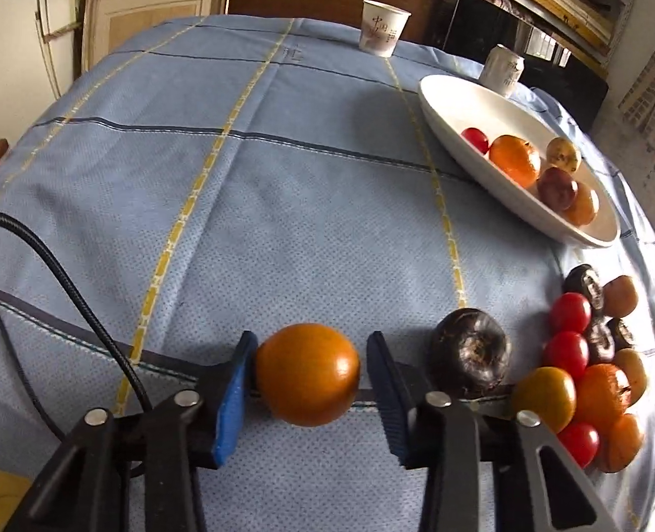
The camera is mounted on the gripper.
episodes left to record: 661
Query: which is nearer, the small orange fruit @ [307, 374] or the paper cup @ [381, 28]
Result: Going with the small orange fruit.
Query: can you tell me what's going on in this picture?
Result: a gripper has its two jaws on either side of an orange fruit on a table covered in blue cloth, with a pile of fruit and veg-like items on the right and a white dish of more behind it.
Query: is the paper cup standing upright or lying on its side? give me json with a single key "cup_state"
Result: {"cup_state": "upright"}
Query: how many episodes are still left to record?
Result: 661 episodes
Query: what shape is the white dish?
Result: it's a long oval.
